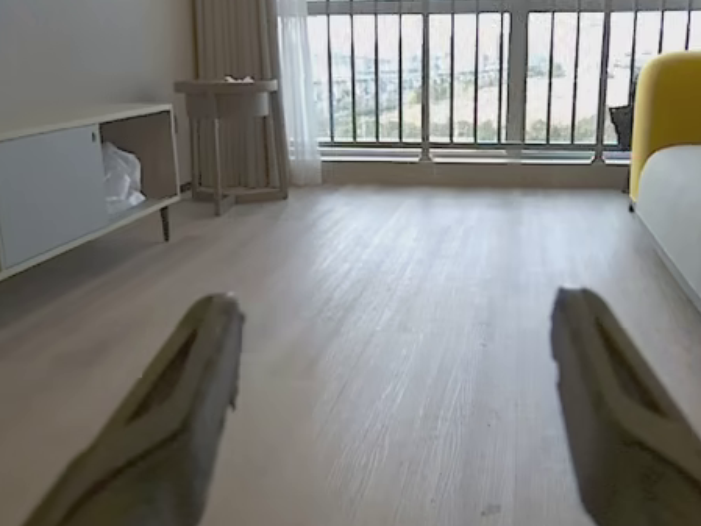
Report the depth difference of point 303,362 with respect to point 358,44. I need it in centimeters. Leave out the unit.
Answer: -179
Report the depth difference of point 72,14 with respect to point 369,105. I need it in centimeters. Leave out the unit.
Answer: -103
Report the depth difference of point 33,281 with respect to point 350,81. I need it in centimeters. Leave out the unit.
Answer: -127
